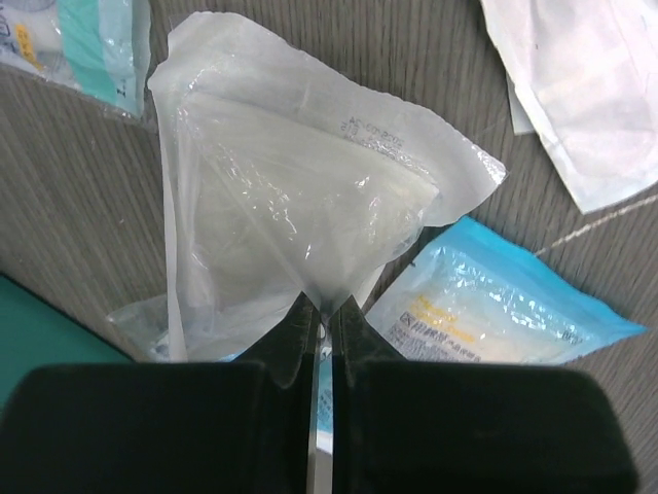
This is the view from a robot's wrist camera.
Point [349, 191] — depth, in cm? 13.2 cm.
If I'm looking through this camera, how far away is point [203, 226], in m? 0.146 m.
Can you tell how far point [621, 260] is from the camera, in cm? 14.8 cm.
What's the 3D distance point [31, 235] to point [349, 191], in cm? 15.5 cm.
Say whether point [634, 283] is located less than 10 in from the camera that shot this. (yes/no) Yes.
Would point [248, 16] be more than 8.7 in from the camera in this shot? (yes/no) No.
